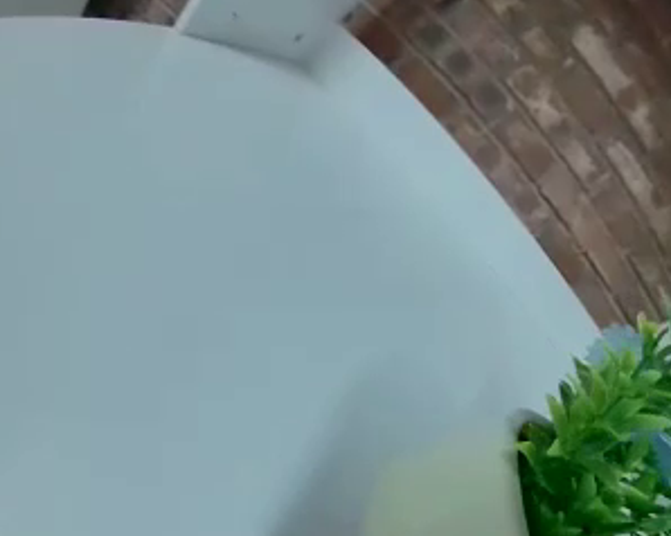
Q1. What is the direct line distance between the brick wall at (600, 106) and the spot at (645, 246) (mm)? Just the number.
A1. 251

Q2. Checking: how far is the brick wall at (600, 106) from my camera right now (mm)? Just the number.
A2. 434

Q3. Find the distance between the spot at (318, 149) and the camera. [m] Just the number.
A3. 0.395

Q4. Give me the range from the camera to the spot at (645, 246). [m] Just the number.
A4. 0.438

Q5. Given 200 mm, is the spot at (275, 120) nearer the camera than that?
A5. No

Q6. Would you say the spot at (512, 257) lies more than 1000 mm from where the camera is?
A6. No

